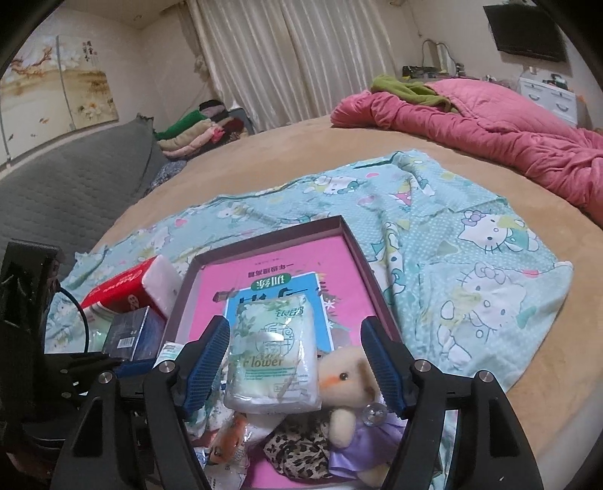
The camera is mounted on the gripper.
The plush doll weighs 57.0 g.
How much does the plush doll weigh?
57.0 g
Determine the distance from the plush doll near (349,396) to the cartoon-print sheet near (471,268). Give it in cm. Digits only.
19.7
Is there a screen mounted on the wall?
Yes, a dark screen is mounted high on the wall at the right.
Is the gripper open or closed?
It is open.
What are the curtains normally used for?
They are used to cover a window and block light.
